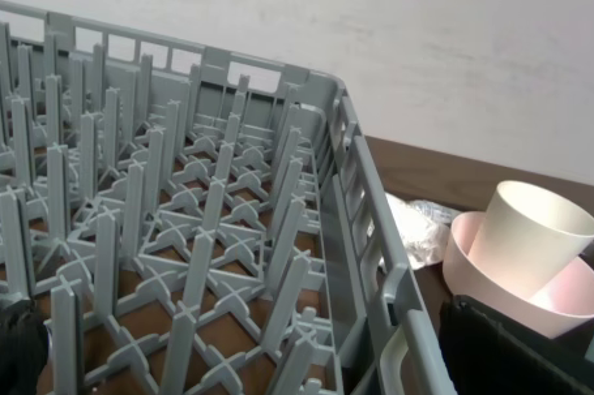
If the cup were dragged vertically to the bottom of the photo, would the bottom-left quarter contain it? no
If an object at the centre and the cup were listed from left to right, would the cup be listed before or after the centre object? after
